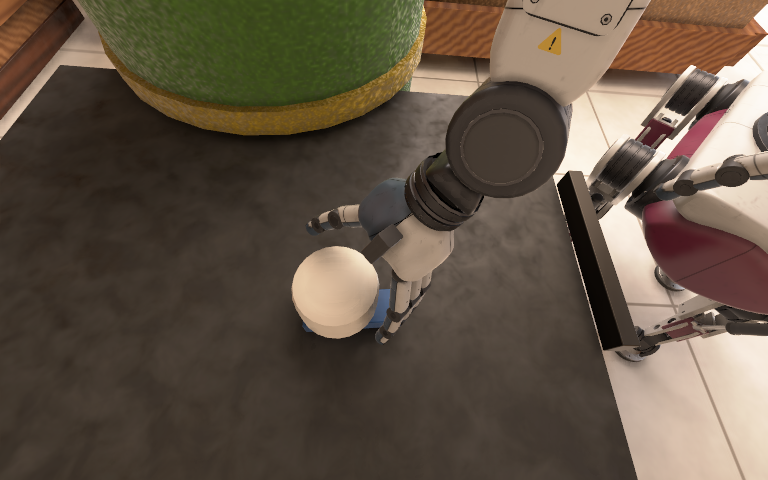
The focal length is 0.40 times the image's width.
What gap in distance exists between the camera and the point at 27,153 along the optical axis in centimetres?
54.3

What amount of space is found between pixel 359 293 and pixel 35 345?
0.418 m

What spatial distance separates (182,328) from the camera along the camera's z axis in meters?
0.428

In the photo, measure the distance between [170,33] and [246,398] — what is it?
494 millimetres

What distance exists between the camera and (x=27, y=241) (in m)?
0.470

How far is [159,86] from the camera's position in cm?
54.4

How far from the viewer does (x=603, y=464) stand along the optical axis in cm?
38.7

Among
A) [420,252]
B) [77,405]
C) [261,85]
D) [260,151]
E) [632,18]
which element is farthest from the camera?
[260,151]

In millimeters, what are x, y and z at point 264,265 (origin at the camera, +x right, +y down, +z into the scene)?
(-176, 38, 477)

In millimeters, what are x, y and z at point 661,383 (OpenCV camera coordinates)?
(759, 393, 887)

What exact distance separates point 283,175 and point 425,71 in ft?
3.827

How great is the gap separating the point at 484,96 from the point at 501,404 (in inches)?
14.99

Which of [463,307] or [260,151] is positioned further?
[260,151]

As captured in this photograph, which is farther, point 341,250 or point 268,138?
point 268,138

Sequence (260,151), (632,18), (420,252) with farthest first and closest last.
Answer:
1. (260,151)
2. (420,252)
3. (632,18)

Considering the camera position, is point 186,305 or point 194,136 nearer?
point 186,305

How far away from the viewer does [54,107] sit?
0.595m

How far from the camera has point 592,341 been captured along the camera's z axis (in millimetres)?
456

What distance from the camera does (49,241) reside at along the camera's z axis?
0.472 m

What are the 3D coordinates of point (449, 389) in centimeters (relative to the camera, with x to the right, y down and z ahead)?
(8.4, 19.1, 41.5)

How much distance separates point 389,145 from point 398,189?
35.7cm

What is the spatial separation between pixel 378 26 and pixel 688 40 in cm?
154.8

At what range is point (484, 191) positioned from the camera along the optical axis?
0.692 feet
